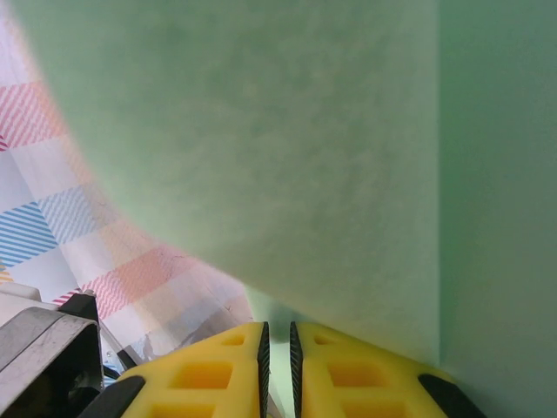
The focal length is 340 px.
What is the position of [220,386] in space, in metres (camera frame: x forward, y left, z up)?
(0.068, 0.011, -0.035)

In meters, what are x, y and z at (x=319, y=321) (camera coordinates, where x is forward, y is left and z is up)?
(0.081, -0.011, -0.027)

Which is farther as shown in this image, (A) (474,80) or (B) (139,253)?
(B) (139,253)

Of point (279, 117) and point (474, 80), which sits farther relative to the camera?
point (279, 117)

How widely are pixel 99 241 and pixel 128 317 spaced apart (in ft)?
0.311

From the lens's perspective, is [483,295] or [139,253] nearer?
[483,295]

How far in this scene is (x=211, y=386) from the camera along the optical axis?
69 mm

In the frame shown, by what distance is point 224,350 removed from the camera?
7.2 cm

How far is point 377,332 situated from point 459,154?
0.136 feet

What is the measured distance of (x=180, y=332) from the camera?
0.196 m

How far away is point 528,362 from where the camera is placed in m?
0.050

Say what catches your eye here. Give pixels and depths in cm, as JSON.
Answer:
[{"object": "green sheet", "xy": [287, 157], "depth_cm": 6.5}]

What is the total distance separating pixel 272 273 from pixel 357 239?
27 millimetres

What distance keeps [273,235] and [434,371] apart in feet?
0.134

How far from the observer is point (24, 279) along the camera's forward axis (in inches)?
21.96

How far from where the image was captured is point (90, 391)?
12.0cm

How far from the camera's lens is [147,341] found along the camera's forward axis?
0.295m

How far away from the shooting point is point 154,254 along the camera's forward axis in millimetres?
169
